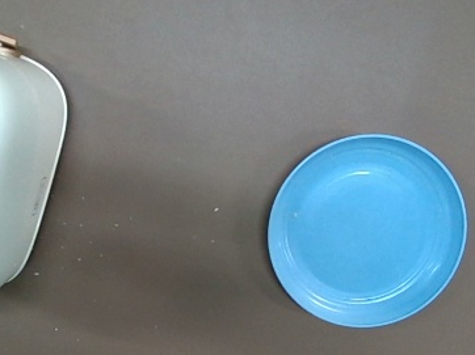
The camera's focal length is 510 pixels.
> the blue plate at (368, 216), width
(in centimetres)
About 19.9 centimetres
